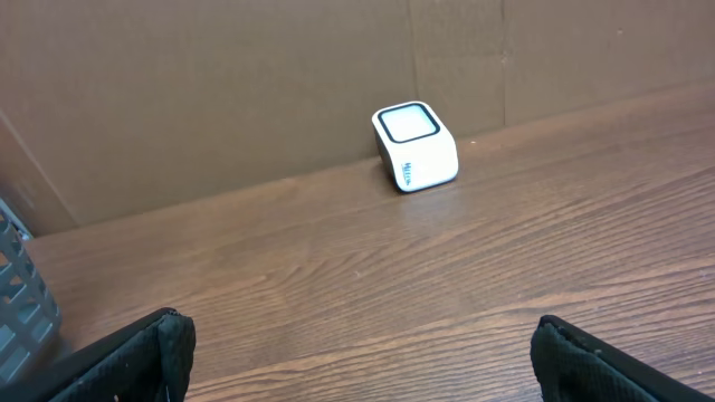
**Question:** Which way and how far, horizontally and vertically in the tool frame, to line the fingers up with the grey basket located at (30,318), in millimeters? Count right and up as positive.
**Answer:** -282, -154

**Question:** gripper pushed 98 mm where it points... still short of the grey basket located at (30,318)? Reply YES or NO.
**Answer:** YES

